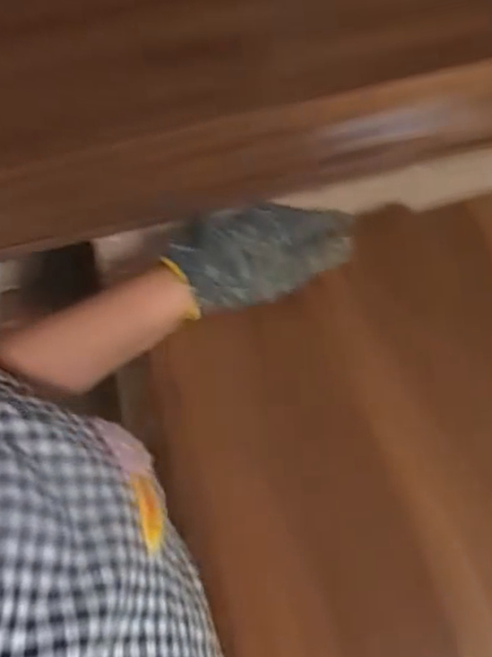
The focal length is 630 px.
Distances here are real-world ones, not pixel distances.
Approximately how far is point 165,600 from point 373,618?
0.852 feet

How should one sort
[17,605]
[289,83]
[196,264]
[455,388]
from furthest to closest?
1. [289,83]
2. [455,388]
3. [196,264]
4. [17,605]

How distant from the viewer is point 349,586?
0.534 metres

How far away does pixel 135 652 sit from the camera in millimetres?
298

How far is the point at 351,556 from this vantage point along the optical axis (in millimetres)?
541

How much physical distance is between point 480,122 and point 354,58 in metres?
0.164

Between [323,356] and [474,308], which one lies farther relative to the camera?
[323,356]

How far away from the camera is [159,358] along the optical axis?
556mm

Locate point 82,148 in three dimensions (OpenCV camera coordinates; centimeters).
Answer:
(-14.9, -17.1, 59.8)

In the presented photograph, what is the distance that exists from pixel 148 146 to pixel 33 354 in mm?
230

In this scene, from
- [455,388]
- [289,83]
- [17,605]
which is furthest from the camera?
[289,83]

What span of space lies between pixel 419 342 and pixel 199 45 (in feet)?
1.197

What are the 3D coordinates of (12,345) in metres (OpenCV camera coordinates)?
(-0.160, 0.008, 0.471)

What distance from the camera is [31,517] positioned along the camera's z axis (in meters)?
0.267

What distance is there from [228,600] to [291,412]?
15.6 centimetres

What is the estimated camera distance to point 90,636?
0.265 m

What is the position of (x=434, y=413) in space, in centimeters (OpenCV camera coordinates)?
(16.1, 7.0, 52.7)

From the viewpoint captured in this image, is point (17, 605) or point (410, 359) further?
point (410, 359)

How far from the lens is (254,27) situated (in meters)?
0.603

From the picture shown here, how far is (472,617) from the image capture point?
0.501 m

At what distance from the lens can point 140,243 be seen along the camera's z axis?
29.28 inches

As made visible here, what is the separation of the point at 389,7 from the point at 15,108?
1.280 ft

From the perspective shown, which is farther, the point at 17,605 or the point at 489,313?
the point at 489,313
